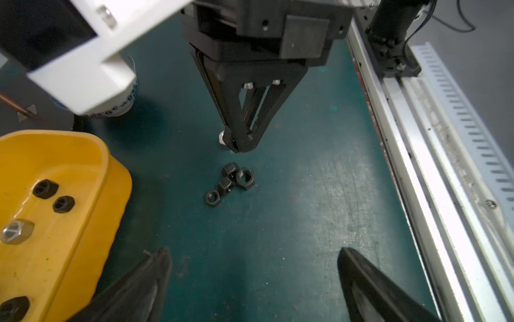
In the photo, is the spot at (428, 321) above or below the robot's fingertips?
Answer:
below
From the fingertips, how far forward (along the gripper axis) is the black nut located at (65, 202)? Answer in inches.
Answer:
4.3 inches
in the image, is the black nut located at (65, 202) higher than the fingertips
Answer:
yes
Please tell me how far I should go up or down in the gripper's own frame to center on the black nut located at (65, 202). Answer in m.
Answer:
0.058 meters down
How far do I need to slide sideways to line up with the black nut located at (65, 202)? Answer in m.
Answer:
0.231 meters left
